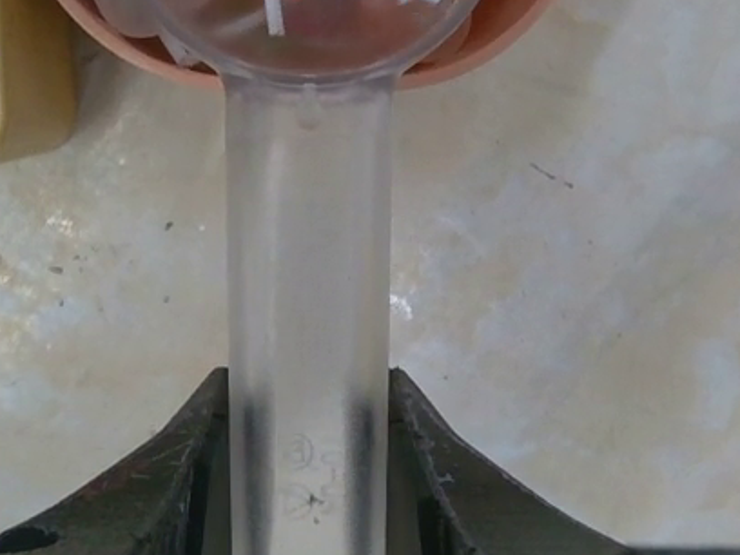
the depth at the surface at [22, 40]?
13.5 cm
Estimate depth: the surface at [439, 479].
9.2 cm
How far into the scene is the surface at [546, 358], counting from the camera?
20.5 cm
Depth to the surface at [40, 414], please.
19.1 cm
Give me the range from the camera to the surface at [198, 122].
18.1 cm
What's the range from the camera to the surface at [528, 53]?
18.8 cm
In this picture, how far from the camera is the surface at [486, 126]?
19.0 cm
